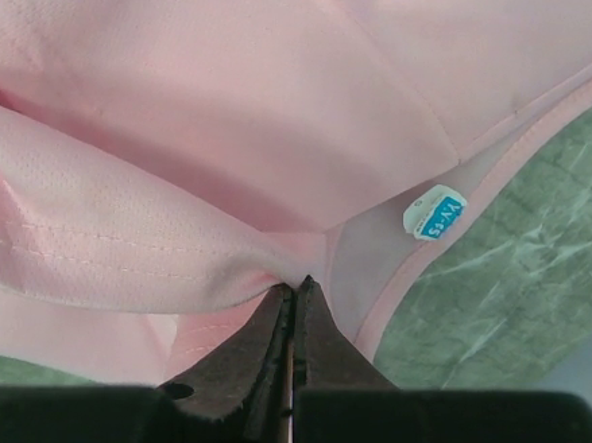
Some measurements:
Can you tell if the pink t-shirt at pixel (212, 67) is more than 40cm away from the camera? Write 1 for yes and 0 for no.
0
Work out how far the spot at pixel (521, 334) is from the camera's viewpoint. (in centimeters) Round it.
28cm.
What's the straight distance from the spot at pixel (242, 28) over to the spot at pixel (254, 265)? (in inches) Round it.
3in.
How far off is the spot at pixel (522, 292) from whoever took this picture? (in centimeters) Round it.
26cm.
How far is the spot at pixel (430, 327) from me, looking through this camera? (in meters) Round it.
0.26m.
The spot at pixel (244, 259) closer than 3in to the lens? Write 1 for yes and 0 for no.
0
